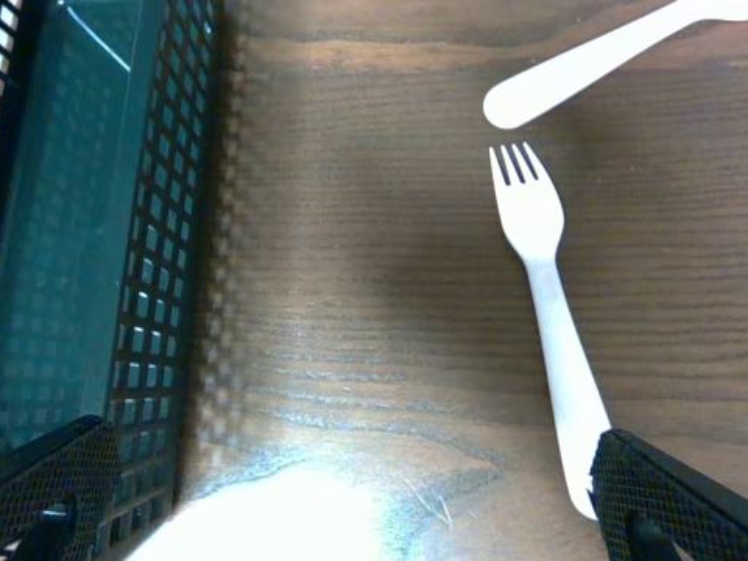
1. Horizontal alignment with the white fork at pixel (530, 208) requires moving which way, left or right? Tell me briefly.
Right for the white fork at pixel (530, 208).
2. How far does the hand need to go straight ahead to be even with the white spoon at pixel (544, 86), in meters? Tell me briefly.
The white spoon at pixel (544, 86): 0.176 meters.
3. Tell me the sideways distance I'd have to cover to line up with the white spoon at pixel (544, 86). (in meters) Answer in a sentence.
It's 0.088 meters right.
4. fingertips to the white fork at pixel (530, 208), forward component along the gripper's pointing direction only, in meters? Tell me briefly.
Something like 0.136 meters.
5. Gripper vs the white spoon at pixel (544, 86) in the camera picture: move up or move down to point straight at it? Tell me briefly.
Up, in the camera frame.
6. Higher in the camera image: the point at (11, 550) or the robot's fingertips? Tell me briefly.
In the camera image, the robot's fingertips appear higher than the point at (11, 550).
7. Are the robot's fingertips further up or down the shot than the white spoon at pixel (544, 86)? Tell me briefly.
The robot's fingertips are further down in the shot.
